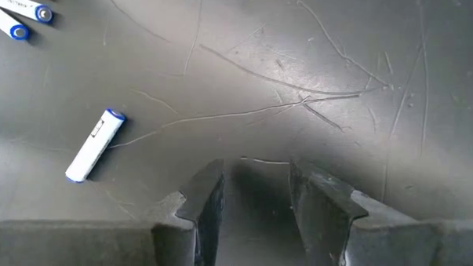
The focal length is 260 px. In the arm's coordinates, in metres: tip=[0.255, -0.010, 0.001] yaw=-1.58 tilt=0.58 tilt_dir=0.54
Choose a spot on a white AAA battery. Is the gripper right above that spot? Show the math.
White AAA battery: pixel (34, 10)
Where the gripper would land: (259, 169)
Error right in the image: about -0.135 m
Error up in the image: about 0.094 m
Image right, in the arm's axes = (cos(yaw), sin(yaw)) = (cos(-1.58), sin(-1.58)) = (-0.009, -1.000)
Image up, in the arm's axes = (-sin(yaw), cos(yaw)) = (1.000, -0.009)
Move = error right * image right + error up * image up = -0.135 * (-0.009, -1.000) + 0.094 * (1.000, -0.009) = (0.095, 0.134) m
Target = tip + move = (0.255, -0.010) + (0.095, 0.134) = (0.350, 0.124) m
Distance to move = sqrt(0.095^2 + 0.134^2) = 0.164 m
Lined up (within 0.02 m)? 0.164 >= 0.02, so no
